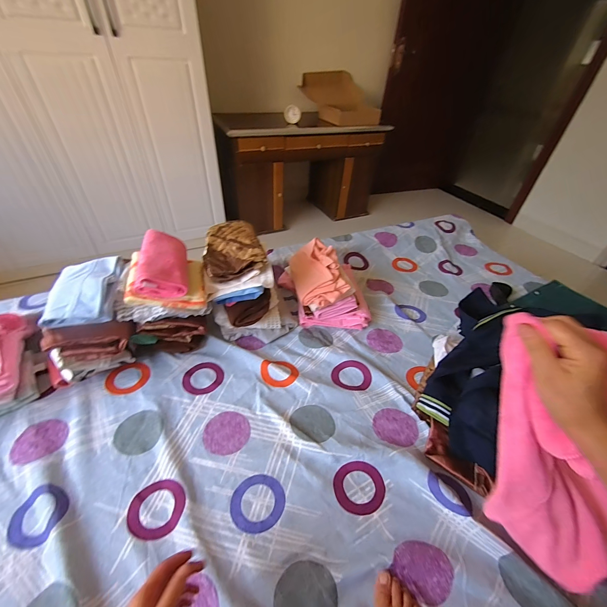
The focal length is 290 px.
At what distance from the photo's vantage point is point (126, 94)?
120.2 centimetres

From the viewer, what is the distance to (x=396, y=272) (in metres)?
1.047

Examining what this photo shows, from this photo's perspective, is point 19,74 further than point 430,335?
Yes

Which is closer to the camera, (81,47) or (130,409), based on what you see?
(130,409)

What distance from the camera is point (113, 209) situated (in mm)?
1419

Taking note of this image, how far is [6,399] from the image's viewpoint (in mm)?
594

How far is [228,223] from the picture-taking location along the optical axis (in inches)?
30.84

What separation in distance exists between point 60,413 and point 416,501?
736 mm

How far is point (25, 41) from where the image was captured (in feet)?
3.312

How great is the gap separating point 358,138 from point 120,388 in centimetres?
181.9

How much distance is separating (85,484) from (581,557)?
778 millimetres

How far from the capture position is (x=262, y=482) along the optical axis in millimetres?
534

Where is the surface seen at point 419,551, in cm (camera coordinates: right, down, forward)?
(18.5, 39.8, 46.0)

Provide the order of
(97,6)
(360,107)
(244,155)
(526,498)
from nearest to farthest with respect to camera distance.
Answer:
(526,498) < (97,6) < (244,155) < (360,107)

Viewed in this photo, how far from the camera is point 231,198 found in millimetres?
1651

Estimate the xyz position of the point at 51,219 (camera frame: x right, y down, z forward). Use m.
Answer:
(-1.173, -0.391, 1.337)

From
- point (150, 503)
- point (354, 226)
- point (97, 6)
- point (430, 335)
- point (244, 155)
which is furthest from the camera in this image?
point (354, 226)

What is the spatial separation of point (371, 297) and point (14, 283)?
5.823 feet

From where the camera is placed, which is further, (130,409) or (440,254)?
(440,254)

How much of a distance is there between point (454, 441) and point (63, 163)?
1747mm

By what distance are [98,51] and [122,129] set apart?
0.259 meters

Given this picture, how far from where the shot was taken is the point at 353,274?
39.07 inches

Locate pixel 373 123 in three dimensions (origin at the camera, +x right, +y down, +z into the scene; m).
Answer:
(0.427, -1.107, 1.764)
